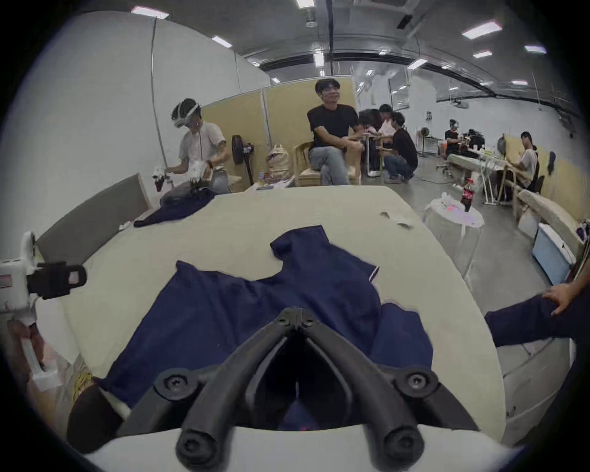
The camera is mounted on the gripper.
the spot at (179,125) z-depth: 106 cm.
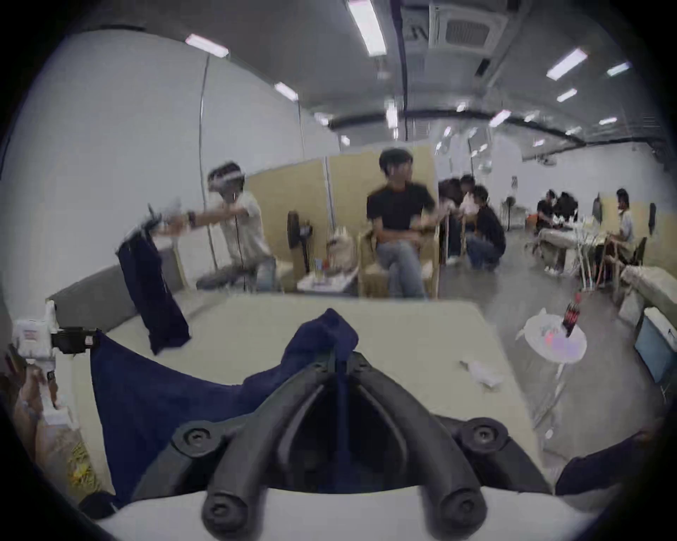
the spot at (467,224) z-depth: 245 cm.
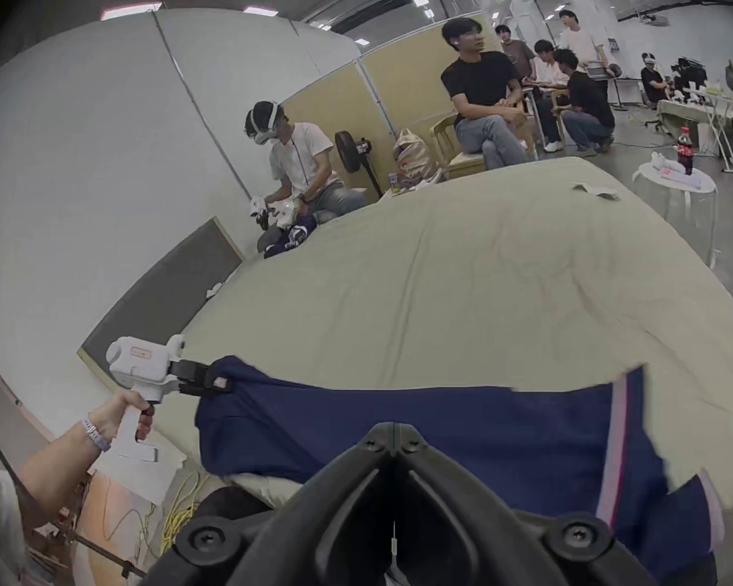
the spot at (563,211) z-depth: 51 cm.
